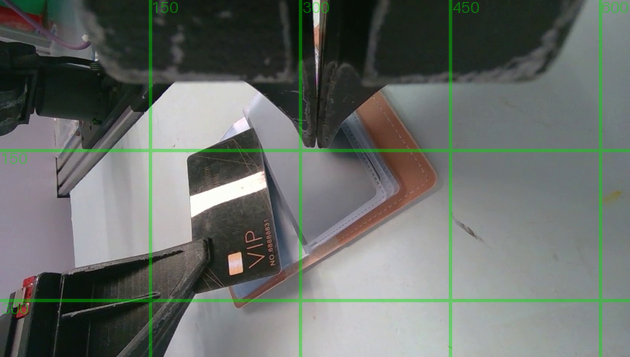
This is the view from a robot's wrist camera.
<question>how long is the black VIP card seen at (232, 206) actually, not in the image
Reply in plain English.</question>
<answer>It's about 8cm long.</answer>
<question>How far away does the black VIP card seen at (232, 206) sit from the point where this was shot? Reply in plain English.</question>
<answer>The camera is 18cm from the black VIP card seen at (232, 206).</answer>
